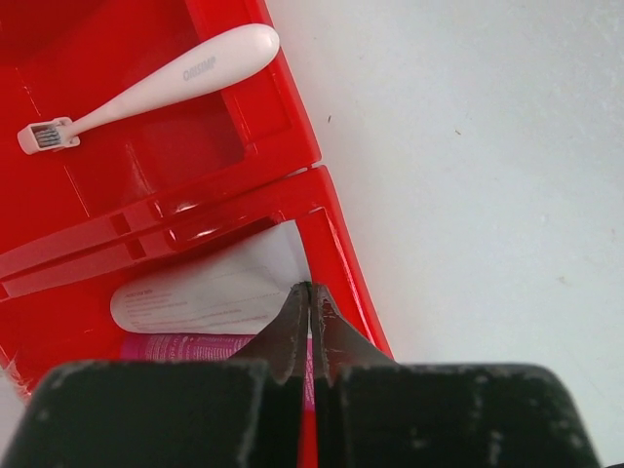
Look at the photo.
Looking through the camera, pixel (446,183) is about 6.2 in away.
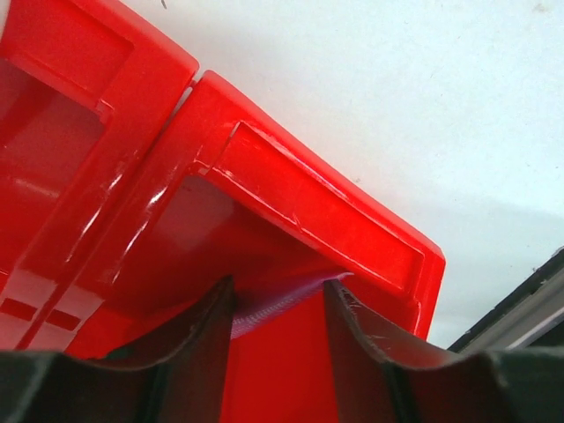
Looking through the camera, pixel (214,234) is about 6.2 in away.
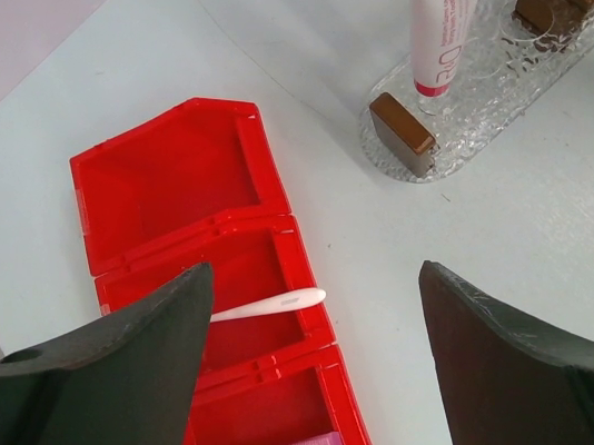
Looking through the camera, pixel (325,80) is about 17.6 in away.
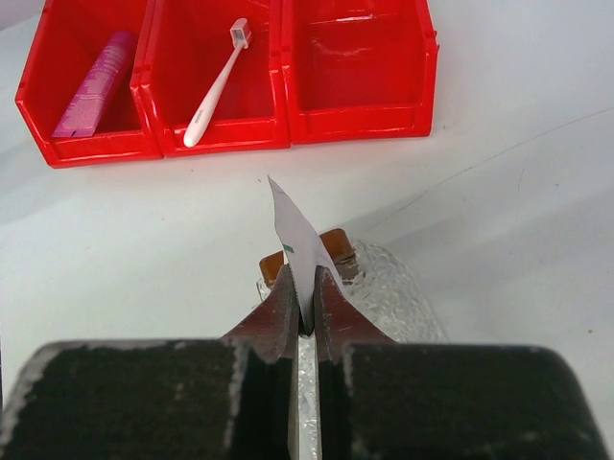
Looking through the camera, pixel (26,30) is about 19.1 in away.
